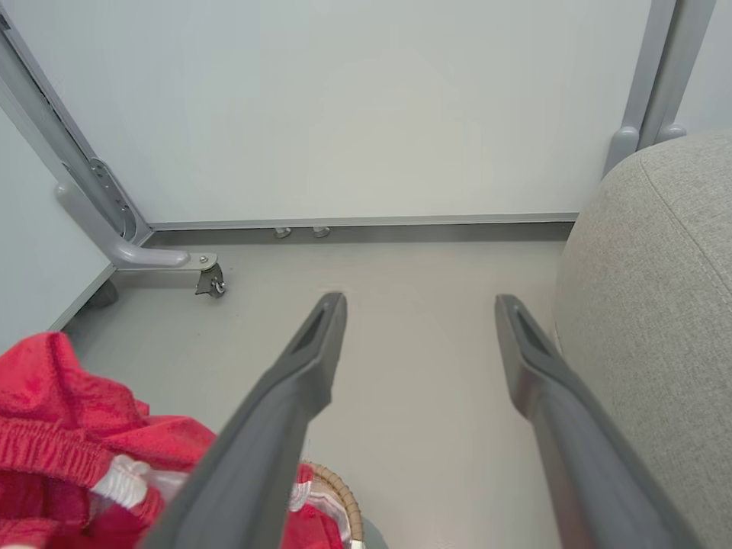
Q: Give me the range from the camera to the spot at [79, 243].
A: ~30.2 inches
Q: Is the spot at [702, 371] or is the spot at [485, 339] the farther one from the camera?
A: the spot at [485, 339]
Q: Could you estimate how much farther the spot at [174, 275] is from the camera than the spot at [448, 499]?
A: ~18.1 inches
Q: How much distance separates the camera from the spot at [83, 228]?
A: ~30.4 inches
